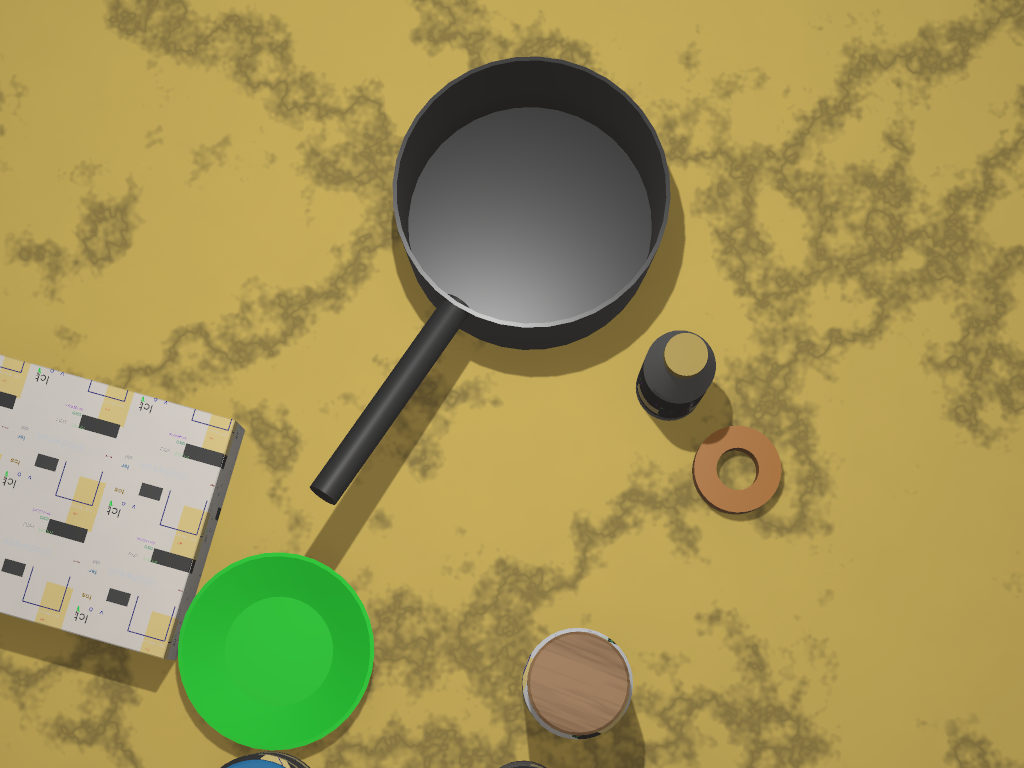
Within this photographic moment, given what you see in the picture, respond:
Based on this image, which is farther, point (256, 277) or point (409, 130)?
point (256, 277)

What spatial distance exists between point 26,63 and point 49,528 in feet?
1.23

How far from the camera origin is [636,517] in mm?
1571

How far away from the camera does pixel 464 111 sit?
1.58m

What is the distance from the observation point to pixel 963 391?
1.59 meters

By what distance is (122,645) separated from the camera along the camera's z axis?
1.50 m

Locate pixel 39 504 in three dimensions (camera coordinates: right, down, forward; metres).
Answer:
(-0.344, 0.088, 1.512)

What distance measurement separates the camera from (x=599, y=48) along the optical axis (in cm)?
162.6

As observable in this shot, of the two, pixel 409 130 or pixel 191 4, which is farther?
pixel 191 4

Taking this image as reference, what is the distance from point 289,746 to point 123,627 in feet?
0.49

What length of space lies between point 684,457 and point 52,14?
0.60 metres

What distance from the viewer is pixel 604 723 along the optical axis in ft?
4.66

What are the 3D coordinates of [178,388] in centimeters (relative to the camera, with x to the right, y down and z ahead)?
(-25.5, 0.3, 158.5)

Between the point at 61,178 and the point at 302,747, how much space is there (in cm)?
47.6

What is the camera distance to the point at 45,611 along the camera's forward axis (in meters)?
1.50

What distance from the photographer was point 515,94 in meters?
1.58

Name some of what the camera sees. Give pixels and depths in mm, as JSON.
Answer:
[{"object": "jar", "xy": [577, 683], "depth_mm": 1425}, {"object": "plate", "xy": [276, 651], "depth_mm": 1552}]
